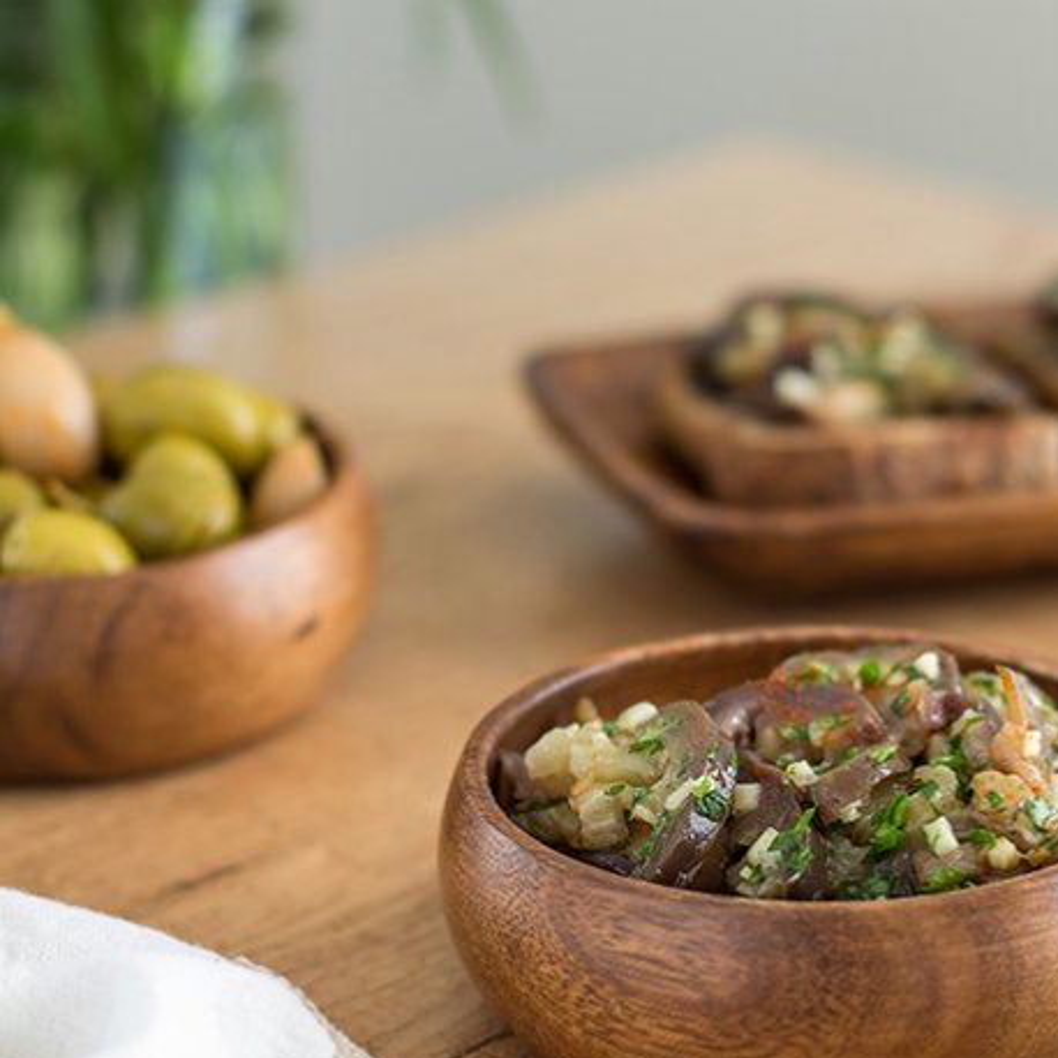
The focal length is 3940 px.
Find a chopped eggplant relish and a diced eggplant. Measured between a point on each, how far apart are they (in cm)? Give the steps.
Chopped eggplant relish: pixel (818, 784), depth: about 56.5 cm
Diced eggplant: pixel (694, 816), depth: about 55.7 cm
Gap across the image: about 1.9 cm
Depth gap = 56.5 - 55.7 = 0.8 cm
Distance = sqrt(gap across the image^2 + depth gap^2) = sqrt(1.9^2 + 0.8^2) = 2.1 cm
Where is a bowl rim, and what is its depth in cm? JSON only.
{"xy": [811, 638], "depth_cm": 62.8}
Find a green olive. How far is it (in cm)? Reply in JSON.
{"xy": [195, 414], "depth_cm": 70.5}
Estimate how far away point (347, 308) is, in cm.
100.3
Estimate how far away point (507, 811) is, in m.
0.585
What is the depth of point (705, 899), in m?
0.545
